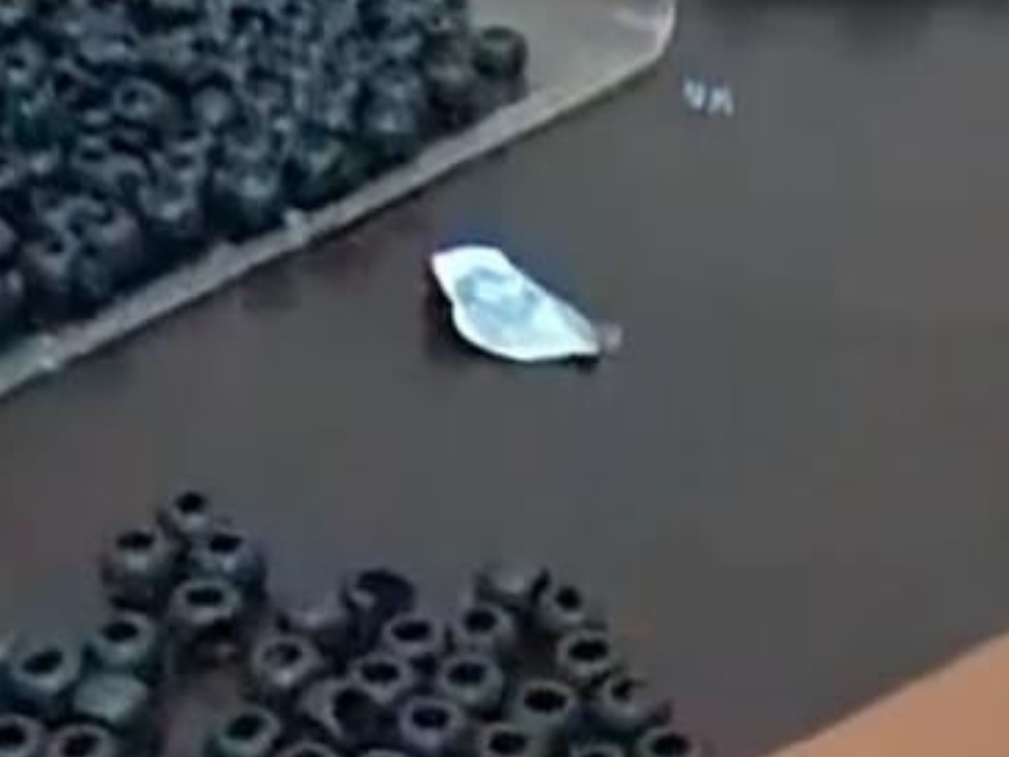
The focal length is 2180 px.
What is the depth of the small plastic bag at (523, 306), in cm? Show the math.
Opposite edges: (432, 253), (592, 364)
Real size ≈ 4.7 cm
Apparent size = sqrt((592 - 432)^2 + (364 - 253)^2) = 195 px
Depth = focal length * real size / apparent size = 2180 * 4.7 / 195 = 52.5 cm
